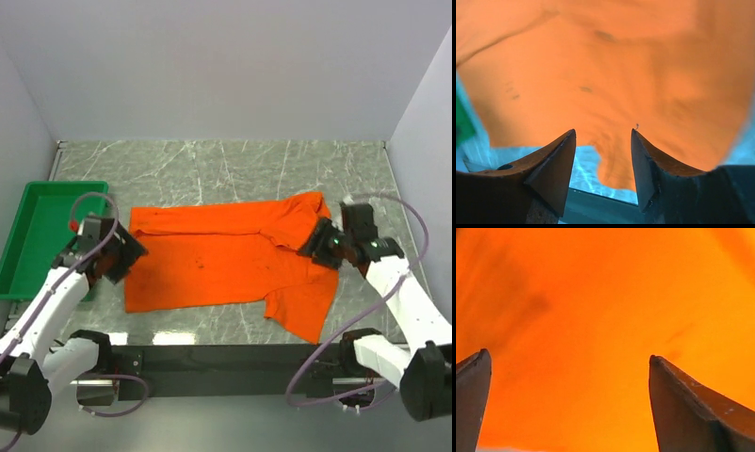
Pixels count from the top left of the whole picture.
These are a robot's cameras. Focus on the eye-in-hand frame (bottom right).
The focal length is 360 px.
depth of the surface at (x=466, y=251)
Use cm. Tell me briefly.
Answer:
Close to 17.7 cm.
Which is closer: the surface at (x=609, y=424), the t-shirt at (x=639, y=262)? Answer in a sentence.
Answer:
The closer one is the t-shirt at (x=639, y=262).
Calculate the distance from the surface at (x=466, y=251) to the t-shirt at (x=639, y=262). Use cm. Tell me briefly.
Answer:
About 11.3 cm.
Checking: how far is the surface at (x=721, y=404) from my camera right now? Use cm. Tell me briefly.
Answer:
Depth: 9.5 cm.
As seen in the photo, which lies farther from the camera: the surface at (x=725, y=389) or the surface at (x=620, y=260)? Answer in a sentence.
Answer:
The surface at (x=725, y=389) is further.
